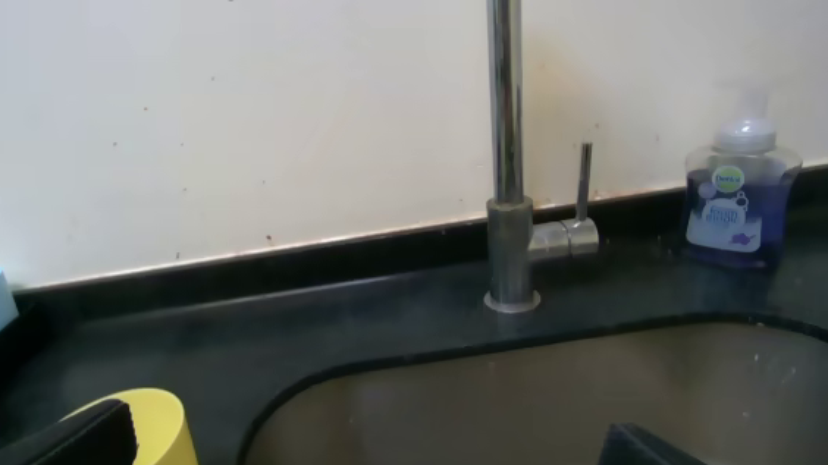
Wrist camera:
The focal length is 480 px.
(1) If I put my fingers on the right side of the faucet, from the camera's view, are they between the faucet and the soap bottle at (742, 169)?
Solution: Yes.
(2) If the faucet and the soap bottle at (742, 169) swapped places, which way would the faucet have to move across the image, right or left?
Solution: Right.
